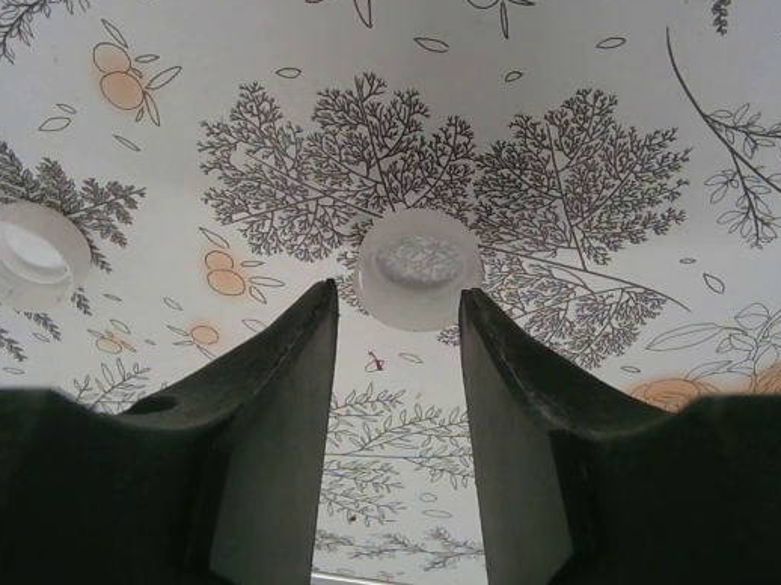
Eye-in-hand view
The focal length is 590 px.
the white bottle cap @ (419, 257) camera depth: 0.16 metres
